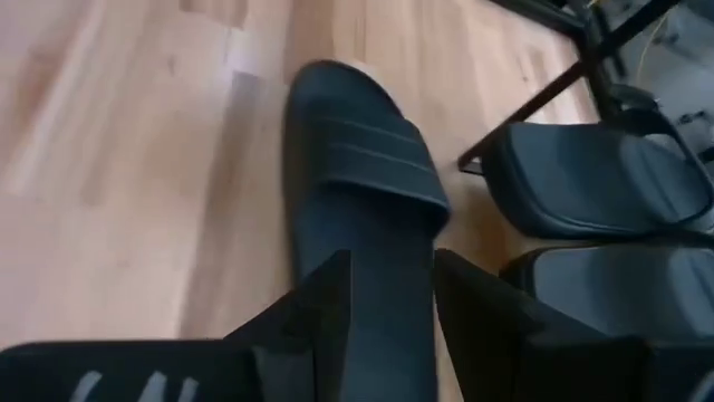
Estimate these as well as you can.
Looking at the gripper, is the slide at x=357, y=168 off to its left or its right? Left
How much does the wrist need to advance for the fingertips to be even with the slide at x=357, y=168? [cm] 8.3 cm
